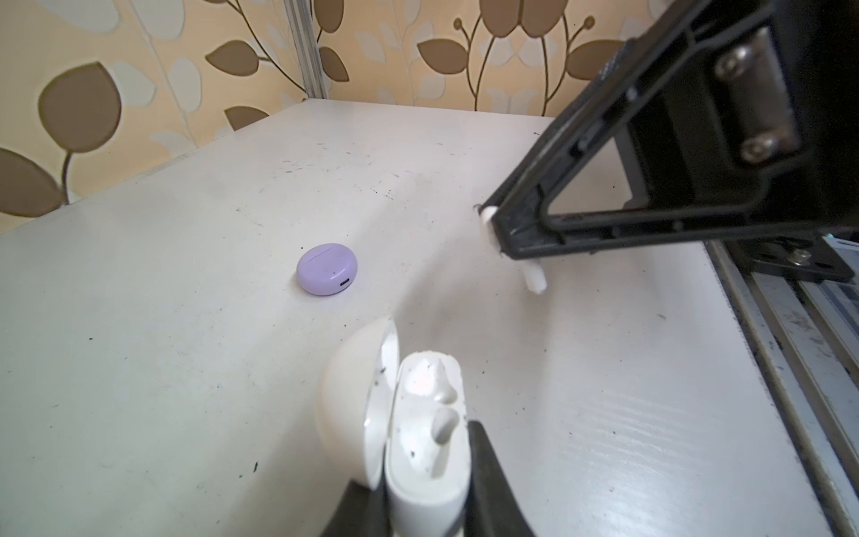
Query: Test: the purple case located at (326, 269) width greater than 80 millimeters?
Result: Nope.
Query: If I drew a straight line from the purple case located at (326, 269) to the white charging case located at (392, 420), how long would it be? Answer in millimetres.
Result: 188 millimeters.
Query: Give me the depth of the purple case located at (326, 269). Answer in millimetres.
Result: 243 millimeters.
